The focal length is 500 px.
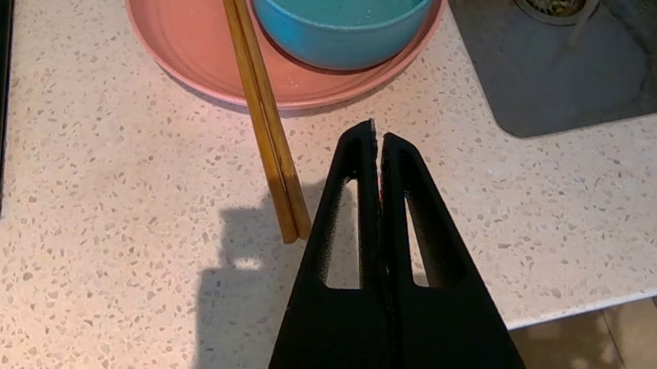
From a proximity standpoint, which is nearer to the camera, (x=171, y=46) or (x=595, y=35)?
(x=171, y=46)

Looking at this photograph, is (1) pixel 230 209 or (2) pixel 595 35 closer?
(1) pixel 230 209

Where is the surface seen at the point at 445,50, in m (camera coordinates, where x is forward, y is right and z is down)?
(0.312, 0.076, -0.086)

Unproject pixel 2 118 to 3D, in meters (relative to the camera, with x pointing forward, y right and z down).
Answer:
(0.290, -0.194, -0.039)

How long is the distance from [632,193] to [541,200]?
54mm

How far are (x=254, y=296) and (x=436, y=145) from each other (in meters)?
0.134

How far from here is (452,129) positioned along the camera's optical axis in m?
0.292

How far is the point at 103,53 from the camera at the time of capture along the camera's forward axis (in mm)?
310

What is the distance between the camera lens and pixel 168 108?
0.976ft

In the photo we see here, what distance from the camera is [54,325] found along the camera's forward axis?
253 millimetres

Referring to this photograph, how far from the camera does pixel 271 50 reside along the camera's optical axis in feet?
1.005

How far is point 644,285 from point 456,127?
0.427 feet

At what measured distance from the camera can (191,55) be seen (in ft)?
0.980

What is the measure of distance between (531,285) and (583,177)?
0.073 m

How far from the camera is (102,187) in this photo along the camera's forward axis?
0.280 meters

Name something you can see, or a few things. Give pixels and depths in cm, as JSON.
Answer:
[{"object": "plate", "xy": [179, 12], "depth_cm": 30.9}]

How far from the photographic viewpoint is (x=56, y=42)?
0.312m
